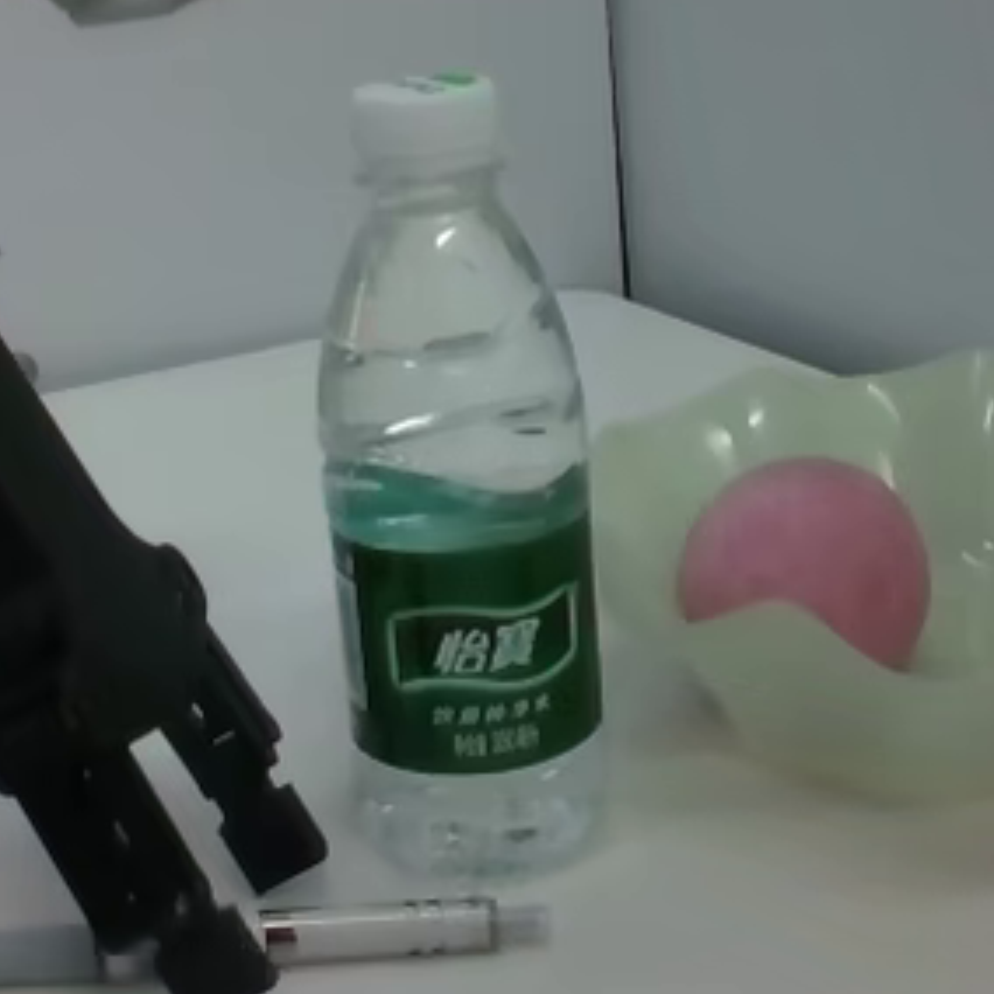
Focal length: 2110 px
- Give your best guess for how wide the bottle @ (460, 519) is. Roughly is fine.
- about 59 mm
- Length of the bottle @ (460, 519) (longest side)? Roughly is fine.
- about 180 mm
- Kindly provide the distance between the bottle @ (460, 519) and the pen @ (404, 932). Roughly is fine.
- about 89 mm
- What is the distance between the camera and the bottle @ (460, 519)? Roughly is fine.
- about 456 mm
